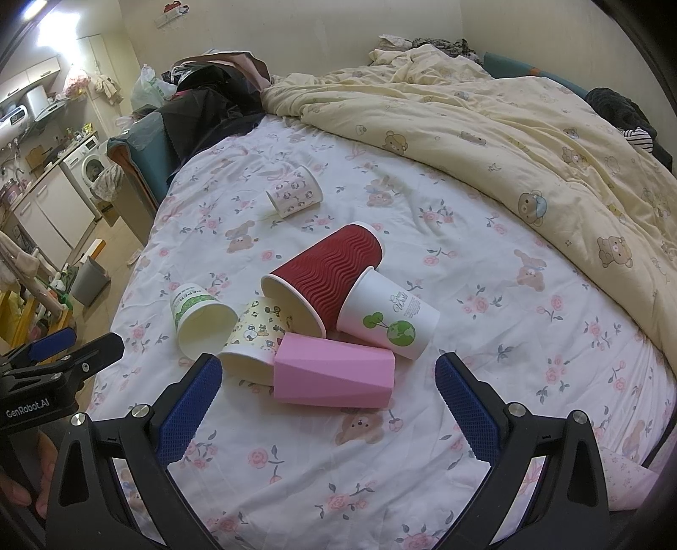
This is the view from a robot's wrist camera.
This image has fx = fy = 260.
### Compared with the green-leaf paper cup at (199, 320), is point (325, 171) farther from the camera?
Yes.

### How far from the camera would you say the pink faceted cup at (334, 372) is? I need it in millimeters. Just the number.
194

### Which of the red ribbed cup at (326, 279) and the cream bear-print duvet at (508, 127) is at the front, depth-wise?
red ribbed cup

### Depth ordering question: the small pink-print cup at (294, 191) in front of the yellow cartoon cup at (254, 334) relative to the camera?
No.

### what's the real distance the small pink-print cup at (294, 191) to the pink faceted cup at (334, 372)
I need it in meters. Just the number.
0.28

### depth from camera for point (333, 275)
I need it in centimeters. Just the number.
24

